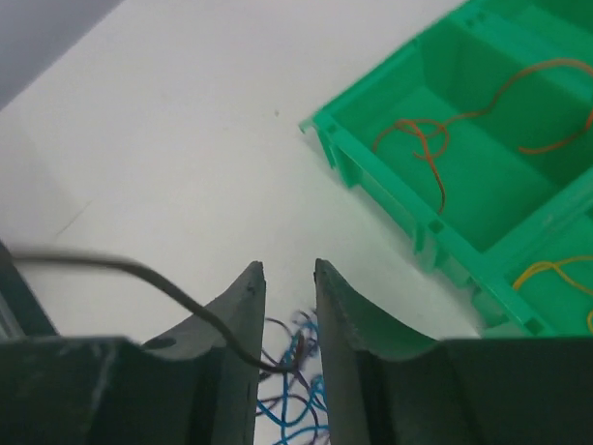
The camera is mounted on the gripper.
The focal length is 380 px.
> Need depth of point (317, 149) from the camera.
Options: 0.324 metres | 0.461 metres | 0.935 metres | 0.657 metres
0.324 metres
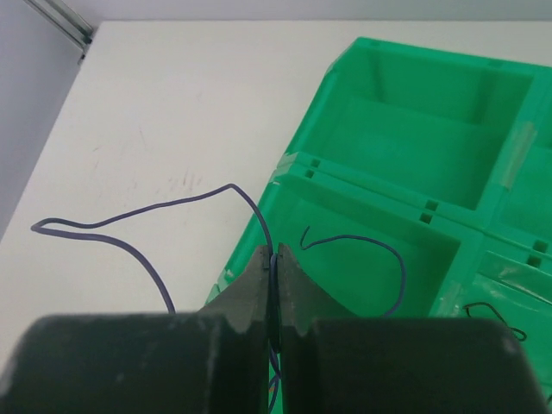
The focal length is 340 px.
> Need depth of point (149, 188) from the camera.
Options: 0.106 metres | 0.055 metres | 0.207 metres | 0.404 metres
0.404 metres
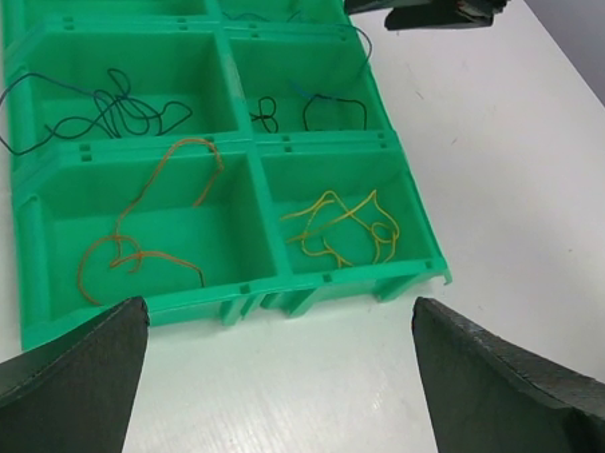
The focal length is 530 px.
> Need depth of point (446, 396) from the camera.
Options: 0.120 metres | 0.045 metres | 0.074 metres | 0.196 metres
0.120 metres
